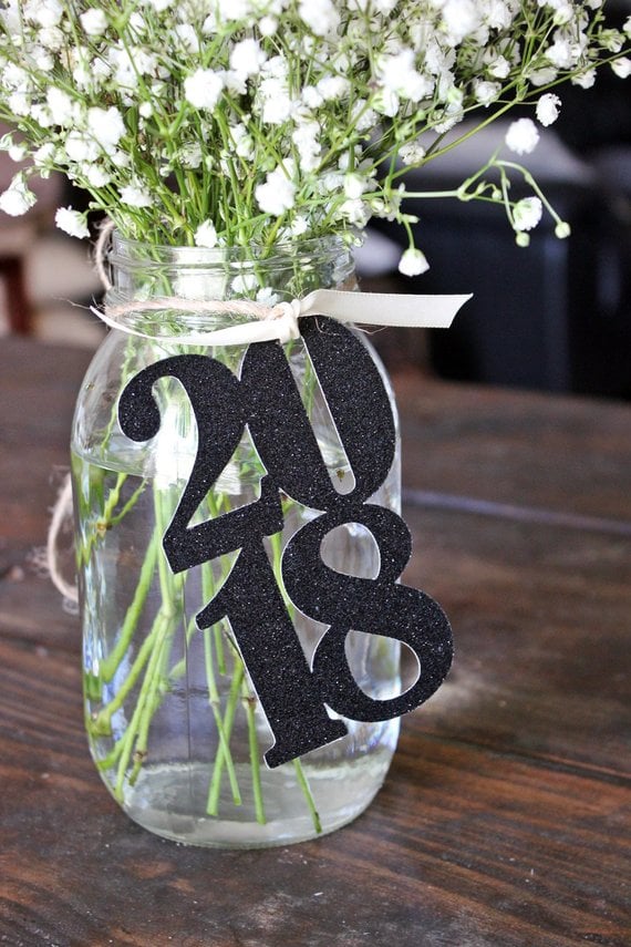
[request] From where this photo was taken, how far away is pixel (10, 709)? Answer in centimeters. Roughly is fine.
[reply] 59 centimetres
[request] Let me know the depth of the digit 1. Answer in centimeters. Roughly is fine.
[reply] 50 centimetres
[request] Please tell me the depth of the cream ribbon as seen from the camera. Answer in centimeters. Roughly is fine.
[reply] 48 centimetres
